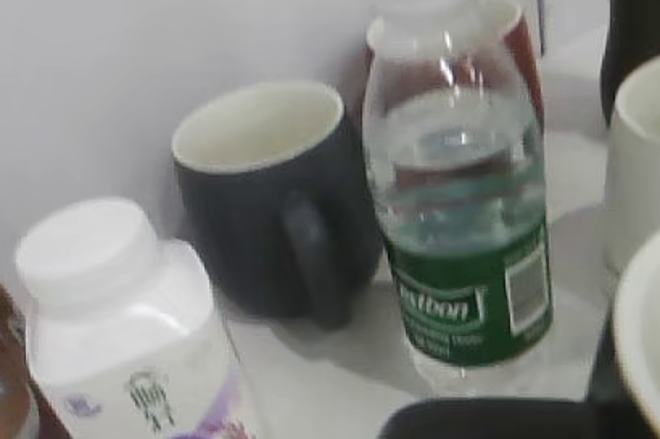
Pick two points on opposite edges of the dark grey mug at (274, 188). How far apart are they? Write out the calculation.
Physical span ~ 11.4 cm
Endpoints: (254, 86), (300, 316)
Span in pixels = sqrt((300 - 254)**2 + (316 - 86)**2) = 235 px
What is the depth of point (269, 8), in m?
0.409
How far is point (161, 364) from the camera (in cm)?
23.6
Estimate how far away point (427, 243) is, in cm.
26.1
